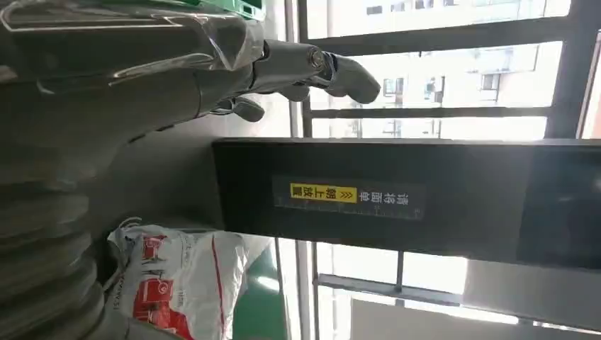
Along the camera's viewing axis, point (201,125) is 17.6 inches out.
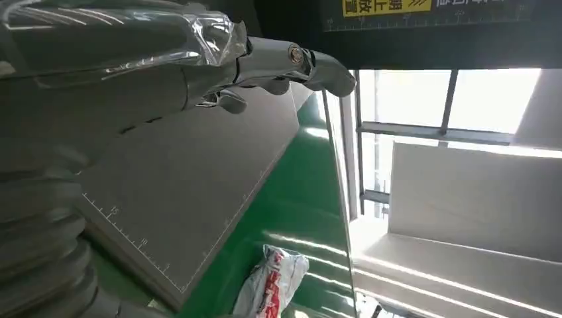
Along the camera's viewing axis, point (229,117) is 14.6 inches out.
